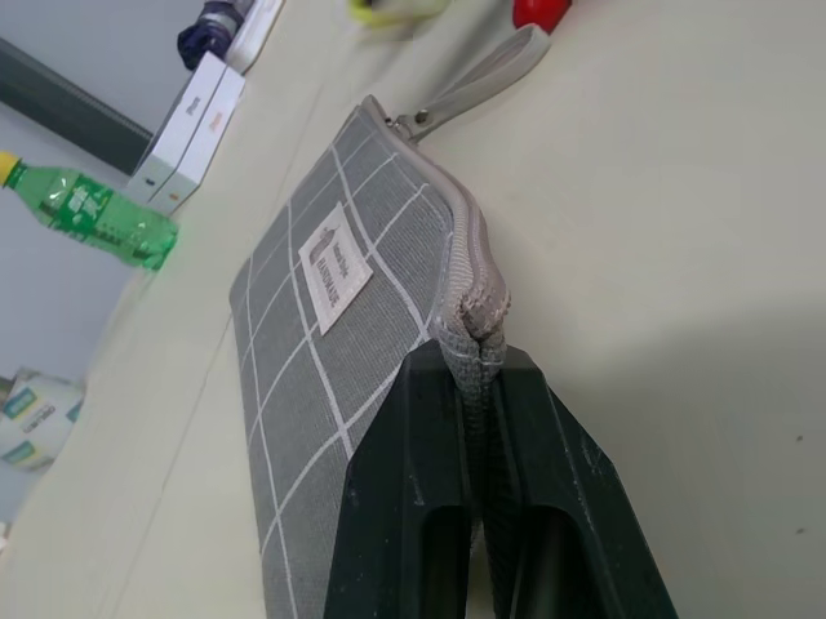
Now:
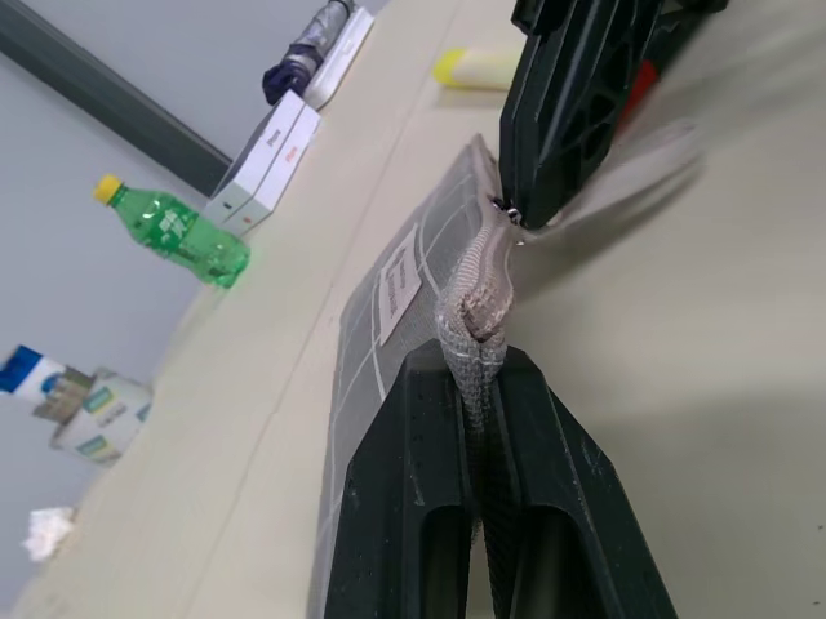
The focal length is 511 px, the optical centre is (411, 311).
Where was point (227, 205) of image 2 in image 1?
[150, 182]
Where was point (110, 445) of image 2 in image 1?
[39, 451]
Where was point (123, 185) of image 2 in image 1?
[20, 162]
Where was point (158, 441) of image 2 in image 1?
[89, 441]
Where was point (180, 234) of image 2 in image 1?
[93, 213]
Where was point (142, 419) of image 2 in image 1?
[73, 420]
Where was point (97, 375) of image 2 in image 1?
[17, 377]
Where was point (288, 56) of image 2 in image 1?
[203, 15]
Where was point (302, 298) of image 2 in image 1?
[228, 270]
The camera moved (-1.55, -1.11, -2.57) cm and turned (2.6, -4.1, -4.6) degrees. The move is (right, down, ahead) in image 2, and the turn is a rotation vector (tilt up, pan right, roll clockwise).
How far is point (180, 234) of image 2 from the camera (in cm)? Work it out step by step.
Match in image 1: (93, 213)
Lens distortion: small
With the camera's turn undone = (93, 213) rotated by (-2.6, 4.1, 4.6) degrees = (151, 218)
Parallax in x = 151 - 180 = -29 px
Pixels from centre = 151 - 411 = -260 px
Depth = (focal length × move right - pixels from centre × move ahead) / parallax = (511 × (-1.55) - (-260) × (-2.57)) / (-29) = (-792.05 - 668.2) / (-29) = -1460.25 / (-29) = 50.4 cm
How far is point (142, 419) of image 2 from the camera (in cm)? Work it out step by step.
Match in image 1: (73, 420)
Lens distortion: small
With the camera's turn undone = (73, 420) rotated by (-2.6, 4.1, 4.6) degrees = (112, 414)
Parallax in x = 112 - 142 = -30 px
Pixels from centre = 112 - 411 = -299 px
Depth = (focal length × move right - pixels from centre × move ahead) / parallax = (511 × (-1.55) - (-299) × (-2.57)) / (-30) = (-792.05 - 768.43) / (-30) = -1560.48 / (-30) = 52.0 cm
